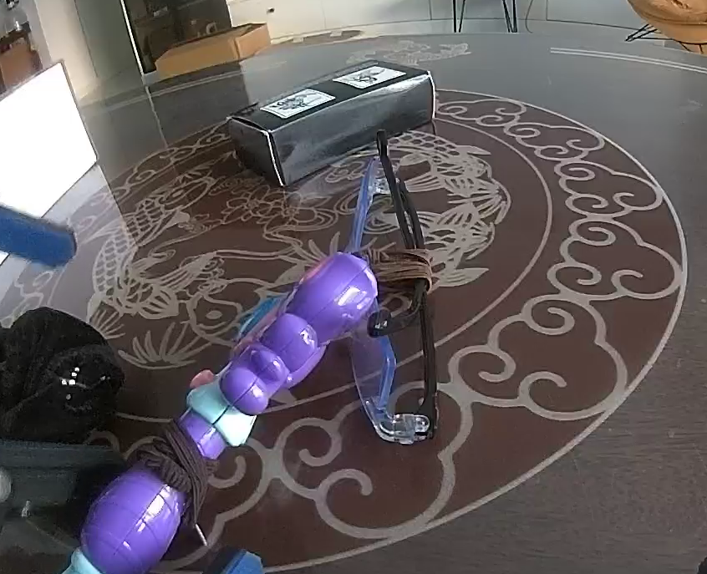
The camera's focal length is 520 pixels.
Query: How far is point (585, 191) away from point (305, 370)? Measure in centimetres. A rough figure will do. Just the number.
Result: 17
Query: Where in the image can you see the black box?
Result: (334, 119)
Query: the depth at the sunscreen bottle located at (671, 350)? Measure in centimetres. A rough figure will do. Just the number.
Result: no sunscreen bottle visible
